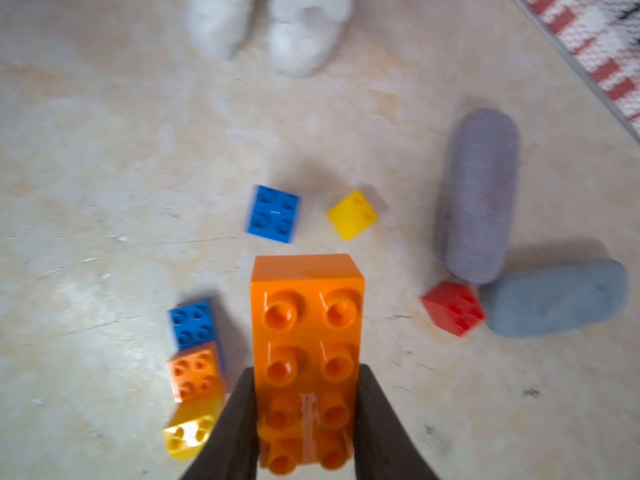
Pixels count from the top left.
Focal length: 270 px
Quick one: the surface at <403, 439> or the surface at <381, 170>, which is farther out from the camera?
surface at <381, 170>
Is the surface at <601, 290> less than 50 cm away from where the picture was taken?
Yes.
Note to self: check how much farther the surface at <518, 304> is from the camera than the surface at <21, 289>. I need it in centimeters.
5.9
